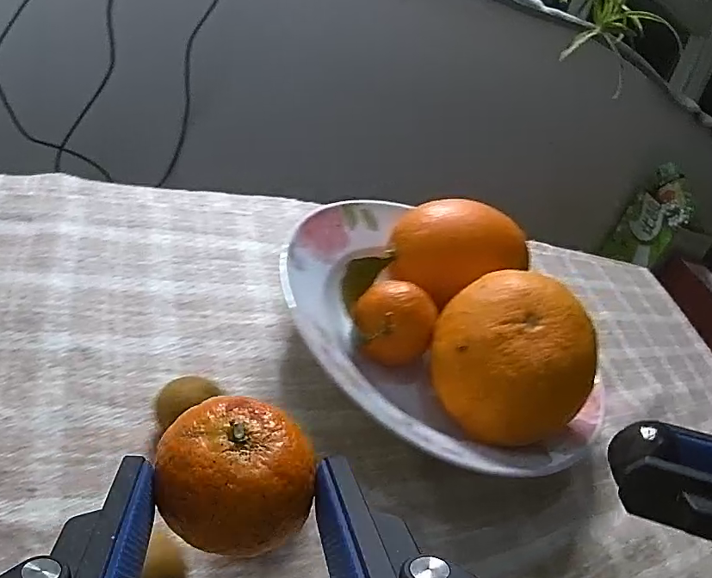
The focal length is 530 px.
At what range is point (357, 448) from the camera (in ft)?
0.69

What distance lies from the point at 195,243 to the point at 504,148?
58.5 centimetres

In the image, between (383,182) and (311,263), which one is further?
(383,182)

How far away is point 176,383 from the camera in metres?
0.18

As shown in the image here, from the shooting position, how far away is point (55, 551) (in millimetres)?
72

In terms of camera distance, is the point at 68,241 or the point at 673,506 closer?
the point at 673,506

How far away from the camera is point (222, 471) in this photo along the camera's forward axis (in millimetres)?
103

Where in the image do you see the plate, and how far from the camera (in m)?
(315, 243), 0.259 m

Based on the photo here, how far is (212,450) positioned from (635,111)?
2.967 ft

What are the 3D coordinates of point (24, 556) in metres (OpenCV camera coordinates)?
(-0.099, 0.083, 0.124)

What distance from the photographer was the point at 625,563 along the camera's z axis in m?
0.21

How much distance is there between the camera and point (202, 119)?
22.09 inches

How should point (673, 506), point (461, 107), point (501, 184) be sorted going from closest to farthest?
point (673, 506), point (461, 107), point (501, 184)

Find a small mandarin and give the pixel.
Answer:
(394,322)

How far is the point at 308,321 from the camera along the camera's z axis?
21.2 cm

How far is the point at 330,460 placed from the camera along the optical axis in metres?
0.12

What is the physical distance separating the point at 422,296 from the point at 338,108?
0.44 m

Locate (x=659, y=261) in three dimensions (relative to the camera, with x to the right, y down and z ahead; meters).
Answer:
(0.570, -0.061, 0.871)

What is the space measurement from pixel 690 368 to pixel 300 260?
1.232 ft
